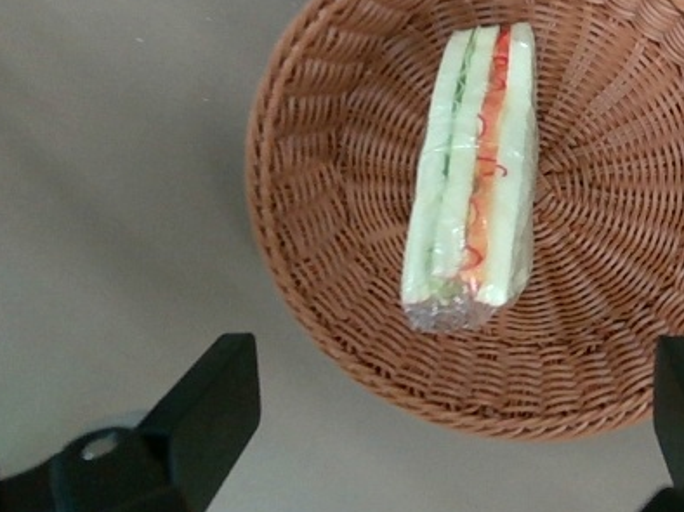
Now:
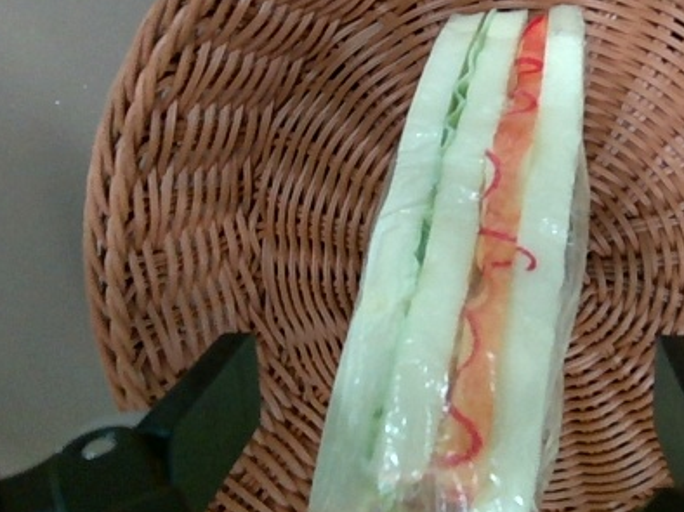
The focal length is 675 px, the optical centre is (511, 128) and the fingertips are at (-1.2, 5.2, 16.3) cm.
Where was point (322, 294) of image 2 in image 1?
[386, 208]
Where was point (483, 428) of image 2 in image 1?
[482, 252]
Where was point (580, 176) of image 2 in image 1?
[531, 124]
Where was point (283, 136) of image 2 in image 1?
[354, 111]
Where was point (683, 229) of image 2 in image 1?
[604, 152]
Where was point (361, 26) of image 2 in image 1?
[398, 39]
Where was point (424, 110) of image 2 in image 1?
[441, 92]
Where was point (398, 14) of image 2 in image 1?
[420, 31]
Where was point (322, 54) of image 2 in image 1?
[375, 58]
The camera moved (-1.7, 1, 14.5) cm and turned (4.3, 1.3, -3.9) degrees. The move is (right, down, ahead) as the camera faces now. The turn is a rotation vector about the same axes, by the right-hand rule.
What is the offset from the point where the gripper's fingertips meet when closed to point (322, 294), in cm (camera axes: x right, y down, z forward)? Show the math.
Same point in image 1: (386, 208)
Lens distortion: small
Without the rotation = (386, 208) rotated by (-4.3, -1.3, 3.9) degrees = (362, 251)
Parallax in y = 251 − 294 = -43 px
Pixels from centre = 251 − 128 = 123 px
Depth = (focal length × move down − pixels from centre × move ahead) / parallax = (675 × 1 − 123 × 14.5) / (-43) = (675 − 1783.5) / (-43) = -1108.5 / (-43) = 25.8 cm
Right of the camera = (x − centre x) × depth / focal length = (322 − 511) × 25.8 / 675 = -7.2 cm
Down from the camera = (y − centre y) × depth / focal length = (294 − 128) × 25.8 / 675 = 6.3 cm
From the fingertips = (right, down, depth) − fingertips = (-7.2, 6.3, 25.8) − (-1.2, 5.2, 16.3) = (-6.0, 1.1, 9.5) cm
If I closed now, would that point be between the fingertips? no
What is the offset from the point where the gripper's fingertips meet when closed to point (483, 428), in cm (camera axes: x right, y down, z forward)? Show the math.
Same point in image 1: (482, 252)
Lens distortion: small
Without the rotation = (482, 252) rotated by (-4.3, -1.3, 3.9) degrees = (456, 303)
Parallax in y = 303 − 428 = -125 px
Pixels from centre = 303 − 128 = 175 px
Depth = (focal length × move down − pixels from centre × move ahead) / parallax = (675 × 1 − 175 × 14.5) / (-125) = (675 − 2537.5) / (-125) = -1862.5 / (-125) = 14.9 cm
Right of the camera = (x − centre x) × depth / focal length = (483 − 511) × 14.9 / 675 = -0.6 cm
Down from the camera = (y − centre y) × depth / focal length = (428 − 128) × 14.9 / 675 = 6.6 cm
From the fingertips = (right, down, depth) − fingertips = (-0.6, 6.6, 14.9) − (-1.2, 5.2, 16.3) = (0.6, 1.4, -1.4) cm
If I closed now, would that point be between the fingertips? maybe
